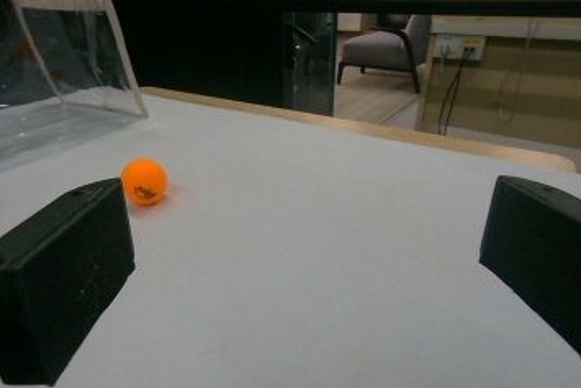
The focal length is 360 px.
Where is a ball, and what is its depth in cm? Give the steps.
Pixel: (144, 180)
Opposite edges: (140, 160), (151, 206)
Apparent size = √((151 - 140)² + (206 - 160)²) = 47 px
Real size ≈ 4.1 cm
Depth = focal length · real size / apparent size = 360 · 4.1 / 47 = 31.4 cm
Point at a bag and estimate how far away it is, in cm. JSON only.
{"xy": [25, 90], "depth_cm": 49.5}
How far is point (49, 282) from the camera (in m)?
0.061
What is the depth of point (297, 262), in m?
0.247
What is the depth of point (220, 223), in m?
0.292
